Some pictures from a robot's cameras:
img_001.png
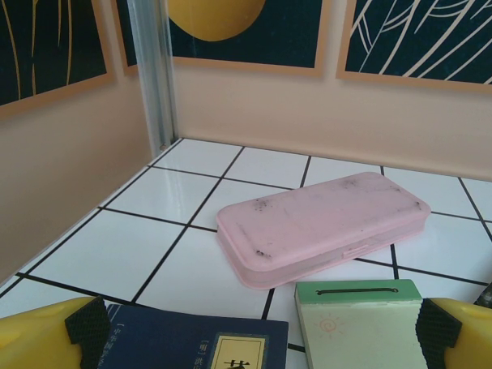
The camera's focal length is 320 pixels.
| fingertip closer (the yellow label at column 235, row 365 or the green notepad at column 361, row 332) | the yellow label |
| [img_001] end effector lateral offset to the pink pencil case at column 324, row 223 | right: 5.7cm |
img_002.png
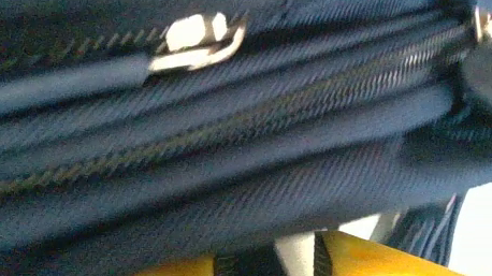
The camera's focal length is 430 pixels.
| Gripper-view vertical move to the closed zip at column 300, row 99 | up |
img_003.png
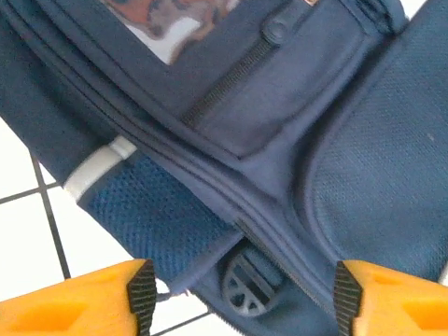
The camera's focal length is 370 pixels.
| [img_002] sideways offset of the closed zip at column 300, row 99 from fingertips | right: 0.5cm |
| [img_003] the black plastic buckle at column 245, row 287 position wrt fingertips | right: 0.2cm, down: 7.3cm and forward: 6.4cm |
